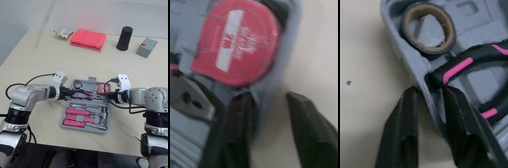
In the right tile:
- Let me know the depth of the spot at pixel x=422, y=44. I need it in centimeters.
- Roughly 9.7 centimeters.
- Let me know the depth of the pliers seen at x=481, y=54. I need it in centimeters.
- Roughly 10.2 centimeters.
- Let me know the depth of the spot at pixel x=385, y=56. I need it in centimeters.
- Roughly 9.8 centimeters.
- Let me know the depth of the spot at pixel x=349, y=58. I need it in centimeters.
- Roughly 9.7 centimeters.
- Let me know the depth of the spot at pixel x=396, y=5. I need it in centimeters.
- Roughly 9.5 centimeters.
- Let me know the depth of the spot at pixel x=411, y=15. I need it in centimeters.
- Roughly 9.9 centimeters.
